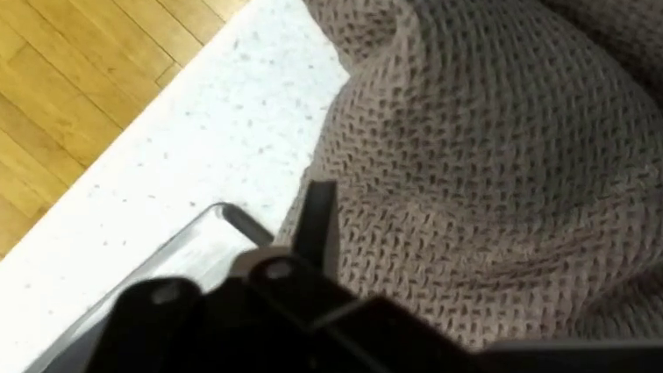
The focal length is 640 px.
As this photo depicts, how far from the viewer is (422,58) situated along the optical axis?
0.496 ft

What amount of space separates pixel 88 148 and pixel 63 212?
42.22 inches

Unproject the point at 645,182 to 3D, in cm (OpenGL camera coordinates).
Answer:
(8.8, 0.1, -17.3)

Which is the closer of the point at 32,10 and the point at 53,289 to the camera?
the point at 53,289

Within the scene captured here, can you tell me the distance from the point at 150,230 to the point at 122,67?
39.63 inches

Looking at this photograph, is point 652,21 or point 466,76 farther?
point 652,21

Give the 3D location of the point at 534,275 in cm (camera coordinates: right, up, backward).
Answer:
(5.8, -2.5, -18.1)

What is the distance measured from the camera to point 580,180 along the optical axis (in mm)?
172

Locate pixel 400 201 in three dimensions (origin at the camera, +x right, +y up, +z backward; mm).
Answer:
(21, -4, -192)

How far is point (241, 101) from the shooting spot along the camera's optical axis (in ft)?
0.772

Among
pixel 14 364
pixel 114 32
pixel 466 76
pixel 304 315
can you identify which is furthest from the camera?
pixel 114 32

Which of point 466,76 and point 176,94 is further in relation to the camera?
point 176,94

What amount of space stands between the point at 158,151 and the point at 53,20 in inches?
41.79

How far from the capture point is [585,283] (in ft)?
0.568

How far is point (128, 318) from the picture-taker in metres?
0.106

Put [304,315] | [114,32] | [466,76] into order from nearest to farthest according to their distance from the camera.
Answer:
1. [304,315]
2. [466,76]
3. [114,32]

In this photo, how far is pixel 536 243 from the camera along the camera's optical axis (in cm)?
18.1

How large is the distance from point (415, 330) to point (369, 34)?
99 millimetres

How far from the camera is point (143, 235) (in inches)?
10.47

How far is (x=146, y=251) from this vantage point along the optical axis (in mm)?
269

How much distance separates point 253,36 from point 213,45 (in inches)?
0.61

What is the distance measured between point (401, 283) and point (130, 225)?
12.2cm

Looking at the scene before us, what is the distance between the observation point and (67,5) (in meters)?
1.162
